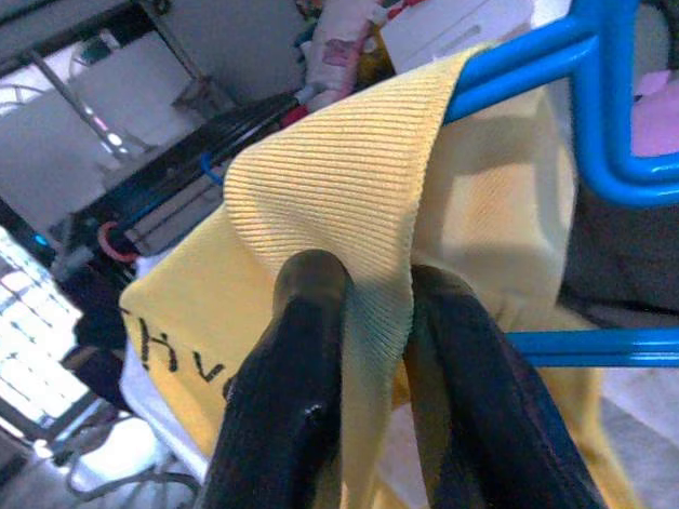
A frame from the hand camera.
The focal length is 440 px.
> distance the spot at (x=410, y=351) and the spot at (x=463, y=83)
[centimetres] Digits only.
5
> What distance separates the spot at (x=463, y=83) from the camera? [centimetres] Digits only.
7
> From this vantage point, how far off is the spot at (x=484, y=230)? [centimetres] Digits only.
11
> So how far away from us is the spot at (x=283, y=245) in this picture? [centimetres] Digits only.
10
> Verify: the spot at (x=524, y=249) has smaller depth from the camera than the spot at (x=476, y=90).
No
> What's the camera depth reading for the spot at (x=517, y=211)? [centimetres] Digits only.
11
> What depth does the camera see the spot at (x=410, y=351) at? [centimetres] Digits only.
8
